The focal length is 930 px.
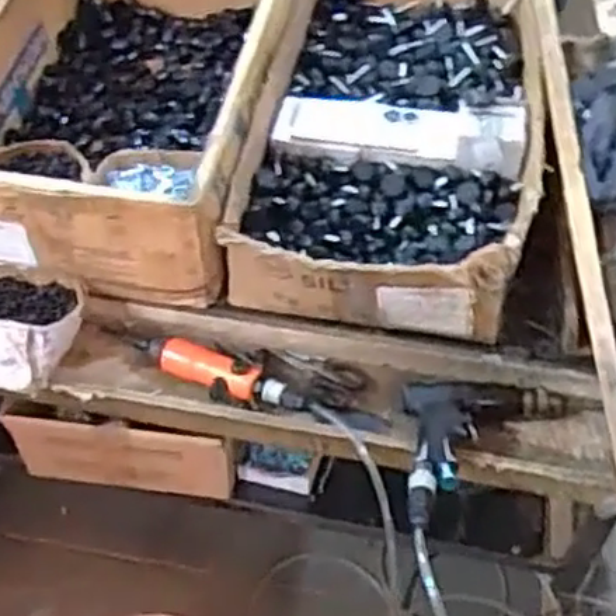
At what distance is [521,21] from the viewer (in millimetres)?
1298

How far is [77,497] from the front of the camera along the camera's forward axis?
1.688 m

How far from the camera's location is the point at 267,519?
1629 millimetres

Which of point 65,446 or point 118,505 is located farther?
point 118,505

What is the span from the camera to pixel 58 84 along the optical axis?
1282mm

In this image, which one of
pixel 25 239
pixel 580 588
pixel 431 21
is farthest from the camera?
pixel 580 588

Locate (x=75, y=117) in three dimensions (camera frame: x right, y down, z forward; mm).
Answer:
(-321, -263, 1264)

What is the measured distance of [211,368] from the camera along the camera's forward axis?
3.456 ft

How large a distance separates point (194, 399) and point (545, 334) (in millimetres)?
404

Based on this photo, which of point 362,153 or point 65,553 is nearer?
point 362,153

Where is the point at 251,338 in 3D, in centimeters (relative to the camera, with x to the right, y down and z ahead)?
(-6.7, 3.6, 110.2)

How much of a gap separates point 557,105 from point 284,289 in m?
0.366

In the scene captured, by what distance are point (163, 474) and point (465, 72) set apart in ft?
2.449

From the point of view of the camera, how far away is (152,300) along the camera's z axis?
3.600 ft

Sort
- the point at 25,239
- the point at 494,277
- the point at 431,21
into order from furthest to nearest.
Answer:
the point at 431,21 → the point at 25,239 → the point at 494,277

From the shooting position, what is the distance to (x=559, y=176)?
100.7cm

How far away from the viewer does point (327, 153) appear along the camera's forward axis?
1151 millimetres

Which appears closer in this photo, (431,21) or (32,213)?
(32,213)

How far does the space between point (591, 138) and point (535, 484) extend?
0.367 meters

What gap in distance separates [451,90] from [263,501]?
71.2cm

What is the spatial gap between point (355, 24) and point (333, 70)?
0.376ft

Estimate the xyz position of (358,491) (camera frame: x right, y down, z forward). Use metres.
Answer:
(0.079, 0.290, 1.493)

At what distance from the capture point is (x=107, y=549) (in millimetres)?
1651
